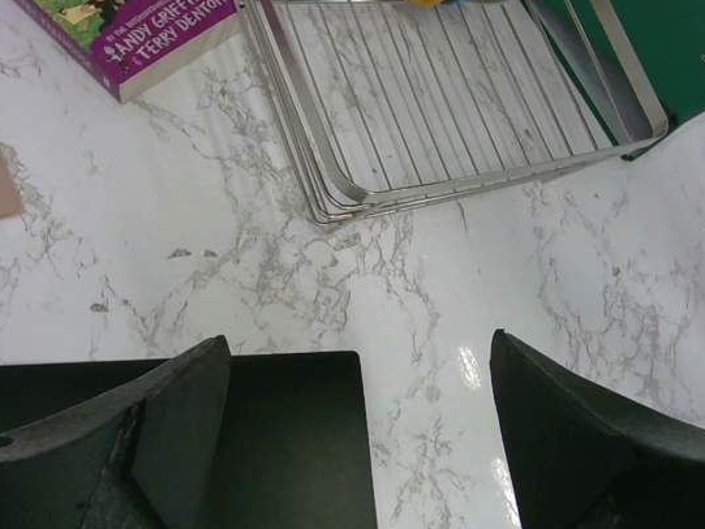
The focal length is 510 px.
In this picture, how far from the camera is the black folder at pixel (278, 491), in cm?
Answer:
The black folder at pixel (278, 491) sits about 32.7 centimeters away.
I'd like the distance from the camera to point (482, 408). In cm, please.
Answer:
Maybe 40.2 centimeters.
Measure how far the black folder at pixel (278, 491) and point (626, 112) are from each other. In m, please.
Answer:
That's roughly 0.423 meters.
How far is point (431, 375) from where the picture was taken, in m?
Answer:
The depth is 0.395 meters.
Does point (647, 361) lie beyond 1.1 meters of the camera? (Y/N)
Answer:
N
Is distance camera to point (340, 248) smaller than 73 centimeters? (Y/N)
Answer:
Y
